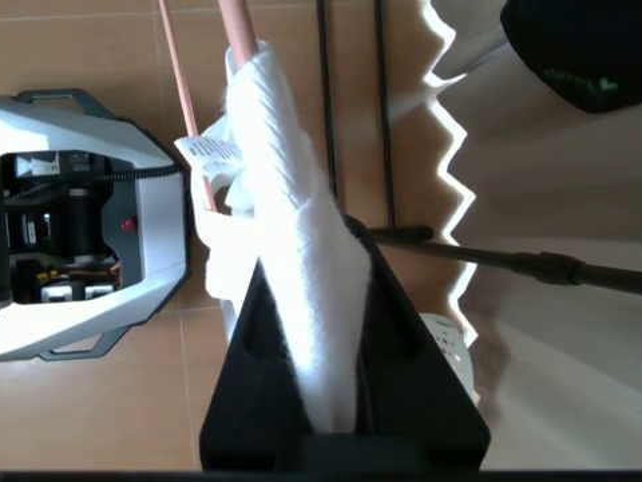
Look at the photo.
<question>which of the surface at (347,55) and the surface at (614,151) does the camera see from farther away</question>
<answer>surface at (347,55)</answer>
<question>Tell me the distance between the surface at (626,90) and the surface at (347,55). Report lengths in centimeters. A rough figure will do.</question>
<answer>71</answer>
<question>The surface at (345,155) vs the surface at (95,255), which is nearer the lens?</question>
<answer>surface at (95,255)</answer>
